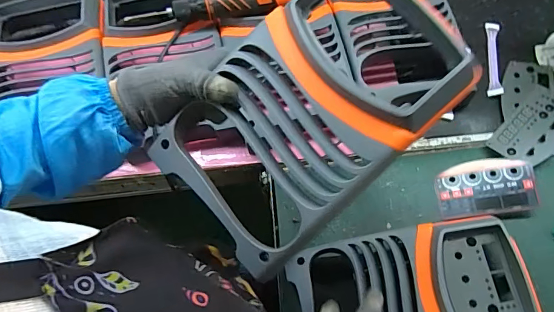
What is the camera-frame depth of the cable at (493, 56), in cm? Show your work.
Opposite edges: (492, 22), (495, 96)
Real size across the line of sight: about 13.7 cm
Size in the image = sqrt((495 - 492)^2 + (96 - 22)^2) = 74 px
Focal length: about 390 px
Depth = focal length * real size / size in the image = 390 * 13.7 / 74 = 72.2 cm
